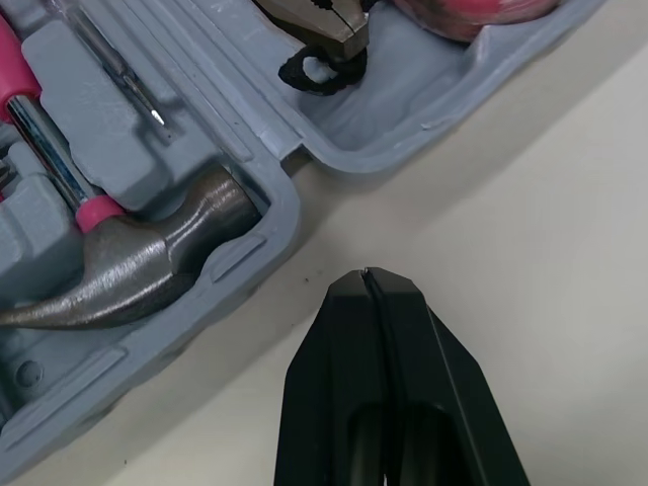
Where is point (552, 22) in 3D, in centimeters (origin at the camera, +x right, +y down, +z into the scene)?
(6.2, -6.1, 10.9)

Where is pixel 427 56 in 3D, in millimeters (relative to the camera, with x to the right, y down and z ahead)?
(30, -57, 121)

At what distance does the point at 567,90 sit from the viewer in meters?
0.124

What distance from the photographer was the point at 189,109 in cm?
11.8

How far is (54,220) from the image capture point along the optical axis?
11.0 cm

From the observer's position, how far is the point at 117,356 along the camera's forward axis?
3.83 inches

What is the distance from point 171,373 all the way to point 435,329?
8.1 centimetres

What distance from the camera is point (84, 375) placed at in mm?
97

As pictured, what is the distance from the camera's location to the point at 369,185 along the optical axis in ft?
0.399

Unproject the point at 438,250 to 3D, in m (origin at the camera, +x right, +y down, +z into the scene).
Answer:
(0.032, 0.002, 0.117)

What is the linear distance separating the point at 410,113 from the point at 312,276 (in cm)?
5.5

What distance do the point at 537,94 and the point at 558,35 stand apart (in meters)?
0.018

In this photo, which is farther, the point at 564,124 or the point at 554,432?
the point at 564,124

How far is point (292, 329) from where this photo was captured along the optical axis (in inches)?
4.52

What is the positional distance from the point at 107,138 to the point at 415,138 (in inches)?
3.43

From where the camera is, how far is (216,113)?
114mm

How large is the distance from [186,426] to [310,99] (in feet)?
0.327

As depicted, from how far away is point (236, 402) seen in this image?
0.111m
